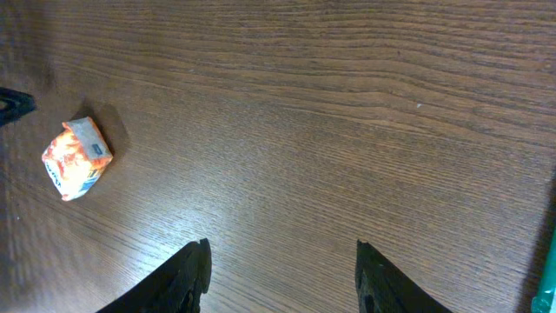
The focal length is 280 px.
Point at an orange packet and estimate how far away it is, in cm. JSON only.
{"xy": [76, 156], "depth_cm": 24.8}
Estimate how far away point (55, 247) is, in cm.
33.5
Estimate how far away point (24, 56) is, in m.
0.337
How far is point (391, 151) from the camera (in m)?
0.155
